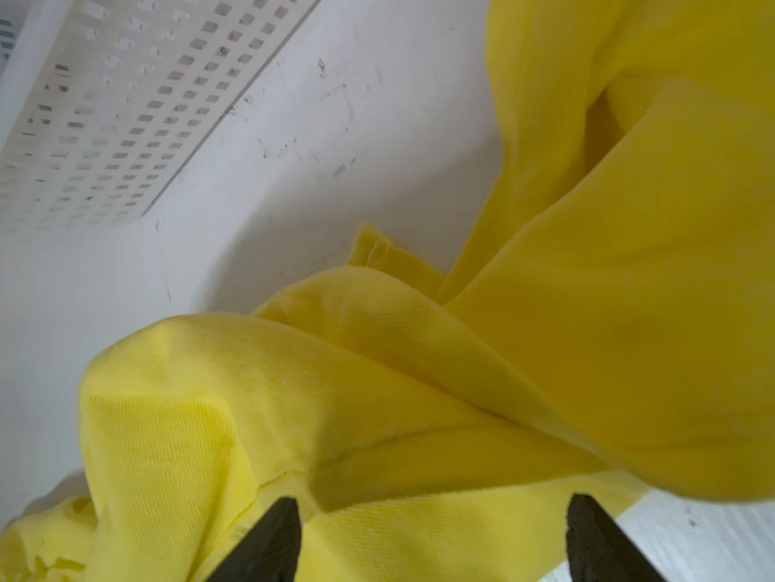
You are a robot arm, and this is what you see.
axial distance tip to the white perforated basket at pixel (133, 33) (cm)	13.8
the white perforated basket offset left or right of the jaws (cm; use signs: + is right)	-12.8
